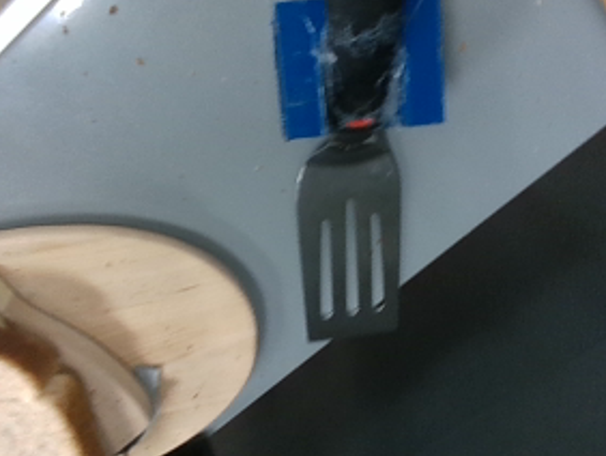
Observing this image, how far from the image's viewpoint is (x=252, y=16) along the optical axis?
23.1 centimetres

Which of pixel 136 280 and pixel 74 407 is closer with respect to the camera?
pixel 74 407

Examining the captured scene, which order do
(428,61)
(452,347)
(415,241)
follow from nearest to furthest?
(428,61) → (415,241) → (452,347)

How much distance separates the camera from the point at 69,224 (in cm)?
25.7

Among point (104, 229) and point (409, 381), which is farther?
point (409, 381)

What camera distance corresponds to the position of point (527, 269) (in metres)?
0.46

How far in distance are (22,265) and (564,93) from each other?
21.5 cm

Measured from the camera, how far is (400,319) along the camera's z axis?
0.50 m

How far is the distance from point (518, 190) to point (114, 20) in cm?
17.0

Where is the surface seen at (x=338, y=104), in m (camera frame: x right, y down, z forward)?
(0.011, -0.039, 0.207)

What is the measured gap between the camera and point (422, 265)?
0.939ft

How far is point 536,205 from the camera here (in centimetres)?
49.4

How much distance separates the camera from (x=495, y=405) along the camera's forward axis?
0.40 metres

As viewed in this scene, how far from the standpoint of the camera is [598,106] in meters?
0.26

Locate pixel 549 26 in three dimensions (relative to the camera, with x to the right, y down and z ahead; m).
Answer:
(0.092, -0.075, 0.244)

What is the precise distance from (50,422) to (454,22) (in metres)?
0.20

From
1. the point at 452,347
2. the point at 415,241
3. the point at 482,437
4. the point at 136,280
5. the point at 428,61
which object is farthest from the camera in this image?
the point at 452,347

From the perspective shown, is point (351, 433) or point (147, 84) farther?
point (351, 433)

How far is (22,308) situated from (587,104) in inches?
9.02

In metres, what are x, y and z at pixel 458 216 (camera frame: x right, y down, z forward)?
(0.066, -0.005, 0.277)

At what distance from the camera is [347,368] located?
500mm

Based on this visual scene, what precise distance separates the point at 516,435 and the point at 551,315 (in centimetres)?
8.5

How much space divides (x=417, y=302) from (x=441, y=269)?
0.03m
